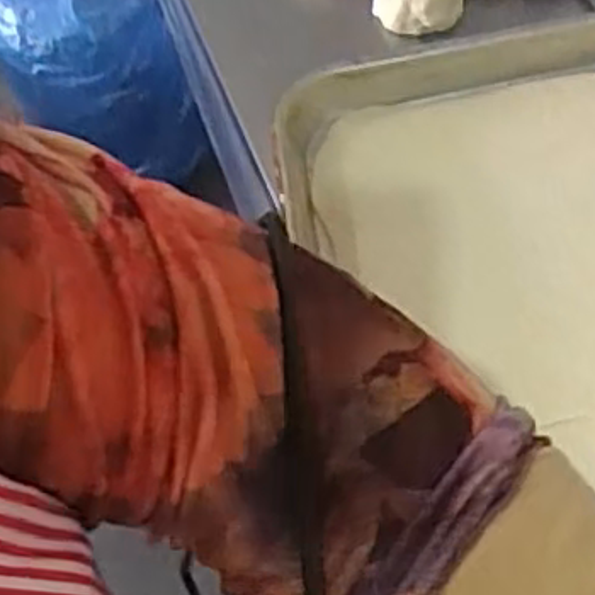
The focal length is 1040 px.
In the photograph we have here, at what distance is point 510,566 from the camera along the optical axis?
253 mm

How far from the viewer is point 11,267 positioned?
0.778 ft

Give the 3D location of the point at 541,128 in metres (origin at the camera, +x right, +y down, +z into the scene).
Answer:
(0.122, -0.085, 0.506)

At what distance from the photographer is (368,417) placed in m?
0.262

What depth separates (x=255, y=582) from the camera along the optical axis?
0.908 ft

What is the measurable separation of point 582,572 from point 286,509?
75 millimetres

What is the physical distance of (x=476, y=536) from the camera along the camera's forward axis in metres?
0.255

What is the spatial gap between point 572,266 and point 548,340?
0.041m

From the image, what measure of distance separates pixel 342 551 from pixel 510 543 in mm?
42

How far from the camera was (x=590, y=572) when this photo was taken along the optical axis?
25.6cm

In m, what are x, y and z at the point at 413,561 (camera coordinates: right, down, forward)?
(0.028, 0.063, 0.252)

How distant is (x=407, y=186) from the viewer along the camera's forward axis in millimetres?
502

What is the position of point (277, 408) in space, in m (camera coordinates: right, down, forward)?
(-0.004, 0.027, 0.263)

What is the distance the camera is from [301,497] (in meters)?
0.261

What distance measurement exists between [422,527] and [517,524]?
0.025 metres

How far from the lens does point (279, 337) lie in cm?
27.0

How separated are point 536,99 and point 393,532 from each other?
0.325m

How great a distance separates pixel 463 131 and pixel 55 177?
30.5cm
